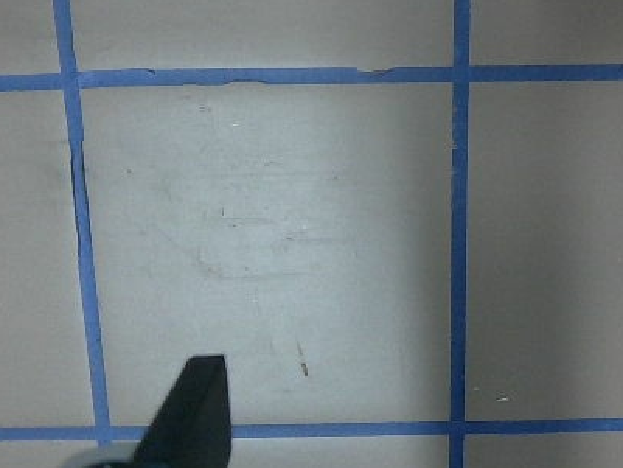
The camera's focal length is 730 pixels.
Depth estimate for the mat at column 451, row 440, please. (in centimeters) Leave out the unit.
49.7
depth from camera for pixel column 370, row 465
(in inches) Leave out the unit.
20.0
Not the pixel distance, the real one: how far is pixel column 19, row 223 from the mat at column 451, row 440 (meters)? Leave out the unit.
0.316
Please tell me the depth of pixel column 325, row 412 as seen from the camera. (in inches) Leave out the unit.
19.7
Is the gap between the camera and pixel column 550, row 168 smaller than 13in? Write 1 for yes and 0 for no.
0
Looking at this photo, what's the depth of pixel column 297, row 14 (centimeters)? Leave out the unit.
43.4
